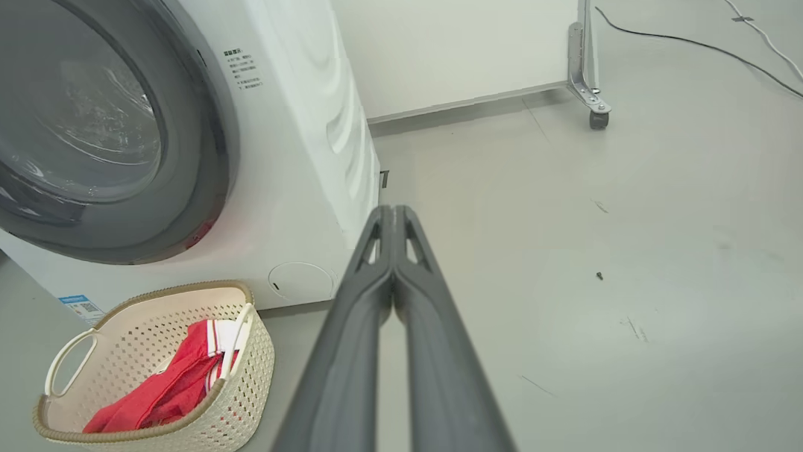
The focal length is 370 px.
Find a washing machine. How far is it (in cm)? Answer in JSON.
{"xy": [135, 117], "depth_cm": 48.0}
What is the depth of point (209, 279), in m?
0.614
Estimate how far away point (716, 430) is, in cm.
38.6
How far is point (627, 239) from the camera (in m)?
0.620
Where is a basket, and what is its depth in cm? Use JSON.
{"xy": [138, 335], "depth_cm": 61.2}
